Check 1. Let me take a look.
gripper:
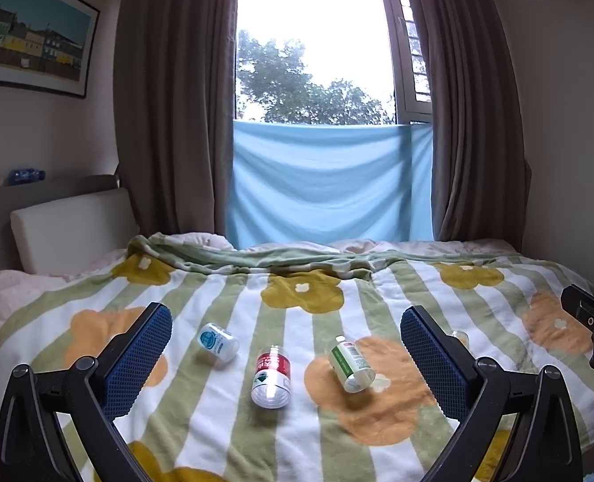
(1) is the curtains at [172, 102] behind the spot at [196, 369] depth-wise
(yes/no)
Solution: Yes.
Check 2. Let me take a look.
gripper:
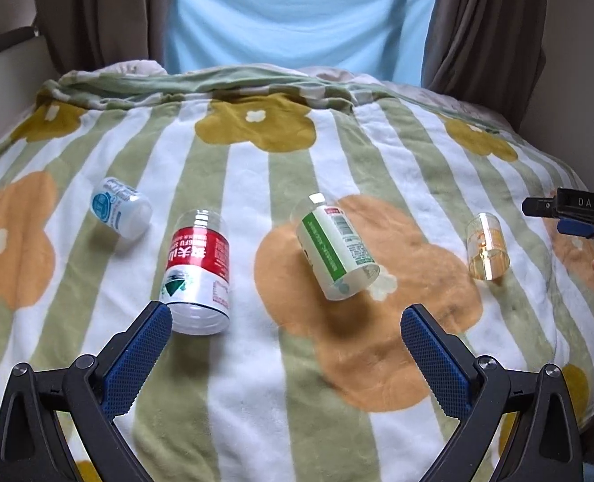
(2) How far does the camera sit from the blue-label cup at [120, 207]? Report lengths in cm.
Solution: ~27.9cm.
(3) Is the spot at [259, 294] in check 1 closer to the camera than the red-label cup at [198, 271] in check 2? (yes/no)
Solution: No.
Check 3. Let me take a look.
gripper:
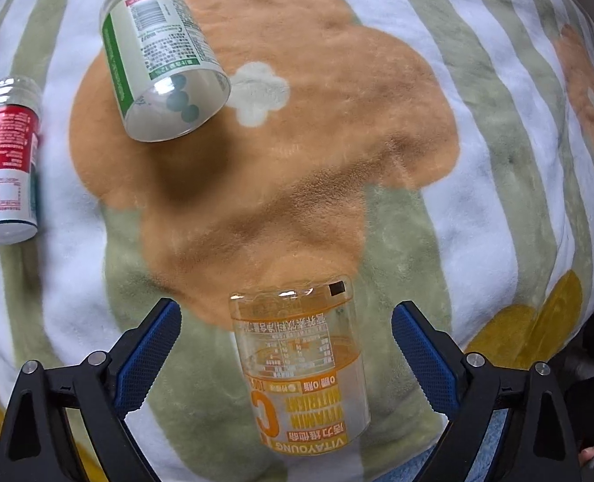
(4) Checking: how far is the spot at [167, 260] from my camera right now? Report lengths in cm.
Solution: ~14.8cm.
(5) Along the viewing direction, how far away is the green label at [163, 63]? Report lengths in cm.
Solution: ~9.4cm.
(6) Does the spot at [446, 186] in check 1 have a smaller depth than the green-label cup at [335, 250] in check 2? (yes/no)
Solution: No.
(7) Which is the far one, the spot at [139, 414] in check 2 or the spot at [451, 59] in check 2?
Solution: The spot at [451, 59] in check 2.
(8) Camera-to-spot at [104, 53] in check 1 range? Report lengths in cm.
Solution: ~89.8cm.
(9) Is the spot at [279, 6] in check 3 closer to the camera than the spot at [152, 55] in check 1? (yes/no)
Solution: Yes.
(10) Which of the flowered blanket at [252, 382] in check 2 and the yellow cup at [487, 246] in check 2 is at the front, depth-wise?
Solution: The flowered blanket.
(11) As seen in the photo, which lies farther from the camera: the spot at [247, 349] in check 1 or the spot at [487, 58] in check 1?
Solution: The spot at [487, 58] in check 1.
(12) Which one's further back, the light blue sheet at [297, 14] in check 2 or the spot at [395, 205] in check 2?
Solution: The light blue sheet at [297, 14] in check 2.
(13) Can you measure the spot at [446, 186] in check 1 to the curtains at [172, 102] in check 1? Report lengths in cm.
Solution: ~135.2cm.
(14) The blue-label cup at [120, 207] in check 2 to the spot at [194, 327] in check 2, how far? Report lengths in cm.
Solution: ~17.5cm.
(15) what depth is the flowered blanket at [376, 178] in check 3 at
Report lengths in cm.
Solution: ~16.0cm.
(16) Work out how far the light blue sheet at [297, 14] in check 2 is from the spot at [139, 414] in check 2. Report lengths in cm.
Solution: ~120.6cm.
